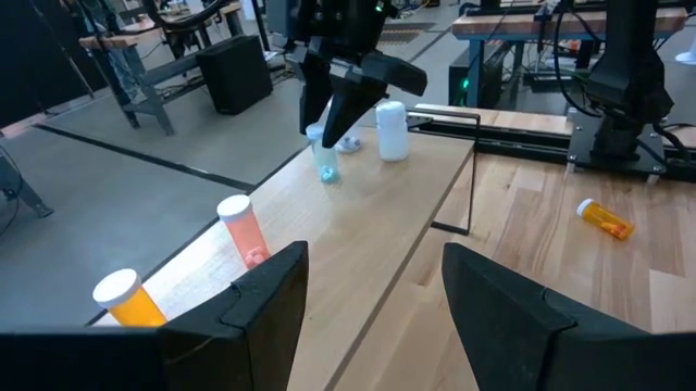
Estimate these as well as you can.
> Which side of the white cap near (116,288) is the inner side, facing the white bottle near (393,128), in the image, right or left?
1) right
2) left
1) right
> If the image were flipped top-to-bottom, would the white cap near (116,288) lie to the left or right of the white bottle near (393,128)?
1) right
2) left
2) left
